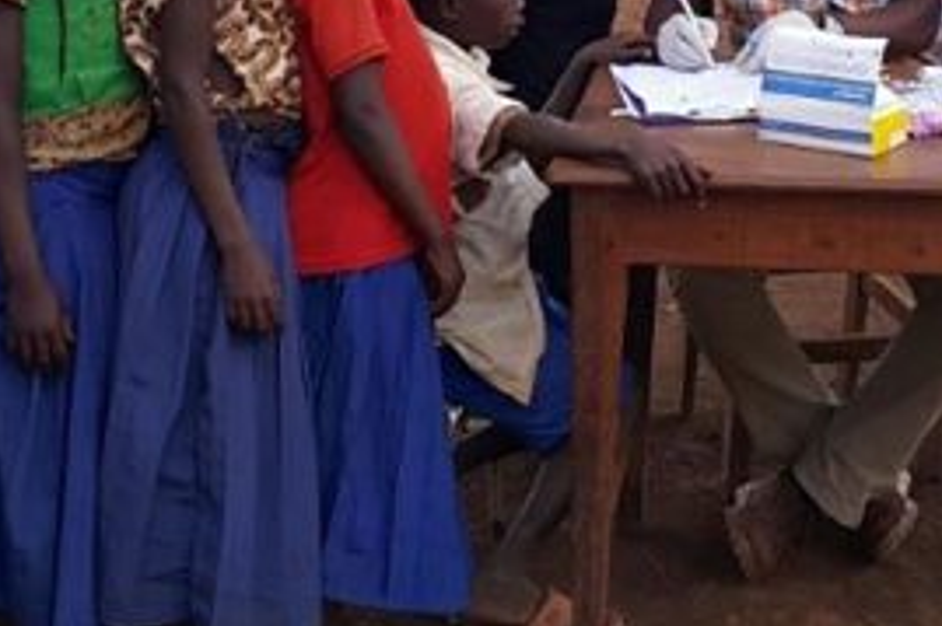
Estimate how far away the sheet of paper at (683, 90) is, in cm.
288.3
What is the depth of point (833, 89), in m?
2.64
